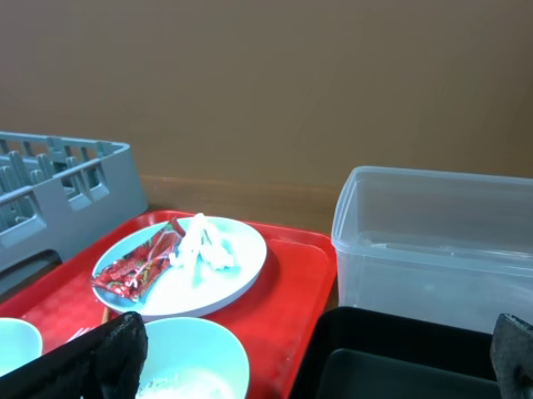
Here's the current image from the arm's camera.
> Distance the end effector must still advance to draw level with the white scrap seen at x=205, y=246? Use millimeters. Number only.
294
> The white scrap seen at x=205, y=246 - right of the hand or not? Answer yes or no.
No
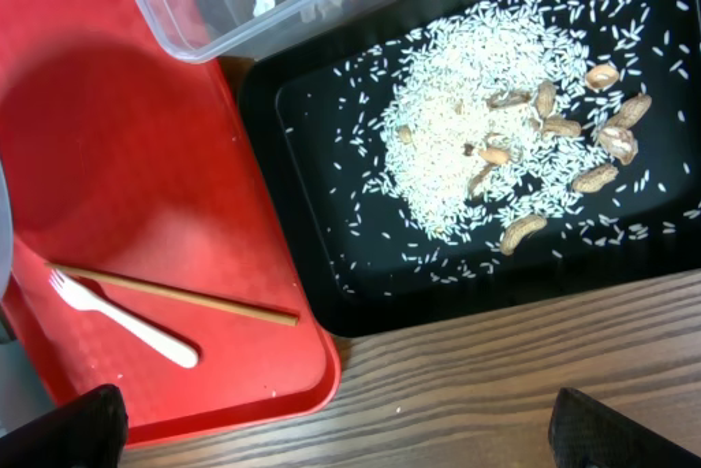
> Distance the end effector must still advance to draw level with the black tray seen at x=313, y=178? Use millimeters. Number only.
234
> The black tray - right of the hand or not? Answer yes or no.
No
